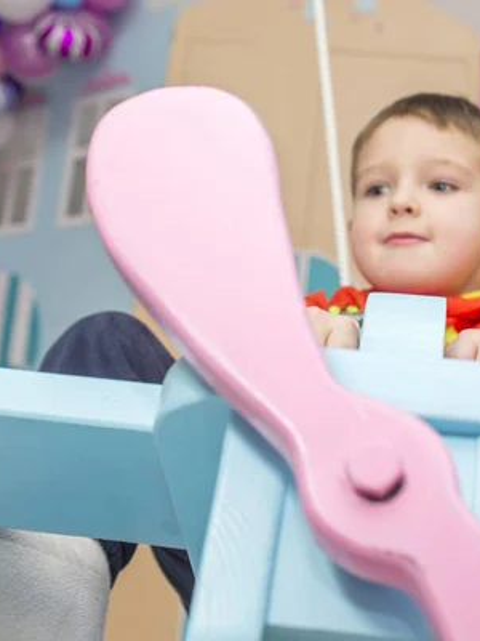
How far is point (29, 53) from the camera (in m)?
1.492
